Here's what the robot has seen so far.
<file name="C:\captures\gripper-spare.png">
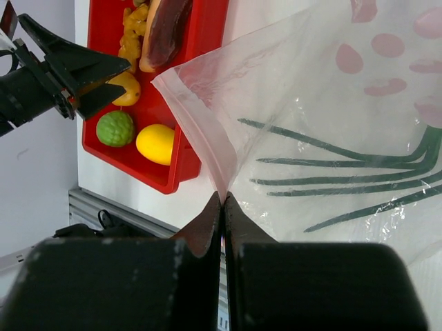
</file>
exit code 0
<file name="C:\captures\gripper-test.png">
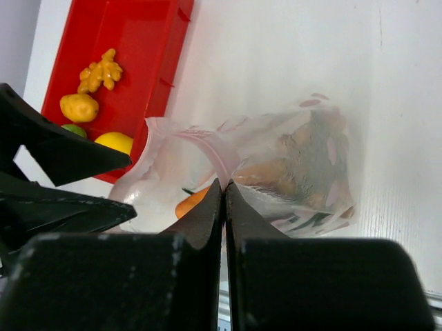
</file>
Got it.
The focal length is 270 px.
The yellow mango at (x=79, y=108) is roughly three inches across.
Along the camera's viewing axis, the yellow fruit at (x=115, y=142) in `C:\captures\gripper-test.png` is twenty-one inches out.
